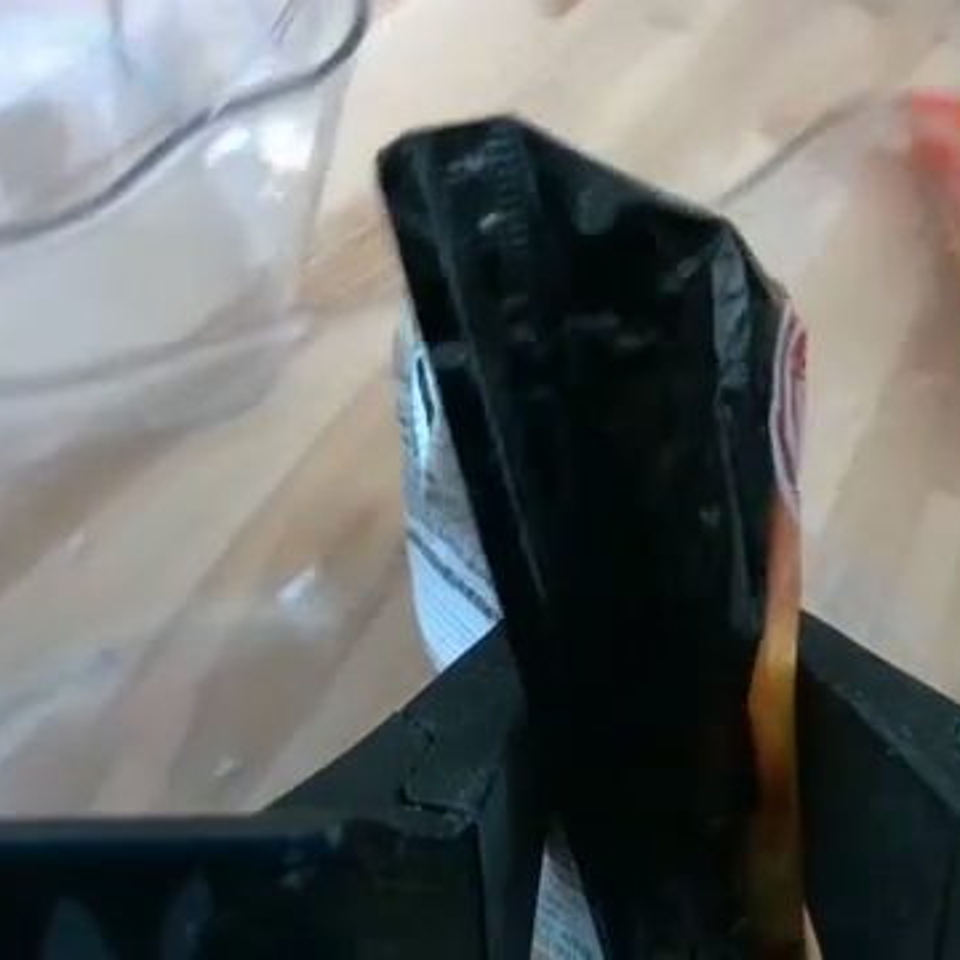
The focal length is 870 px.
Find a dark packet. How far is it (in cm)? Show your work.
Position in the image: (614, 345)
Edges: (493, 576), (796, 491)
Size in the image = √((796 − 493)² + (576 − 491)²) = 315 px
True size ≈ 2.9 cm
Distance = focal length × true size / size in the image = 870 × 2.9 / 315 = 8.0 cm
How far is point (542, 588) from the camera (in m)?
0.076
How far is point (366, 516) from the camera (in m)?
0.217
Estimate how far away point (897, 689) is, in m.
0.080
